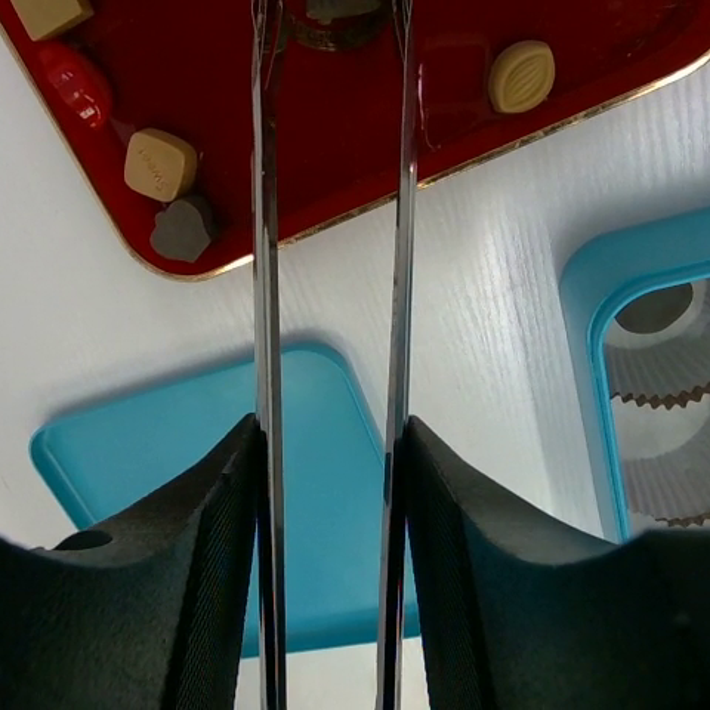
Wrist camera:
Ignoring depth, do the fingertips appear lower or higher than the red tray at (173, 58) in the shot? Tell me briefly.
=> In the shot, the fingertips appear lower than the red tray at (173, 58).
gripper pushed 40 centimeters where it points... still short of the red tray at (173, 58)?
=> Nope.
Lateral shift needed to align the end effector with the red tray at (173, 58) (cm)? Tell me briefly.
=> About 6.2 centimeters to the left, I think.
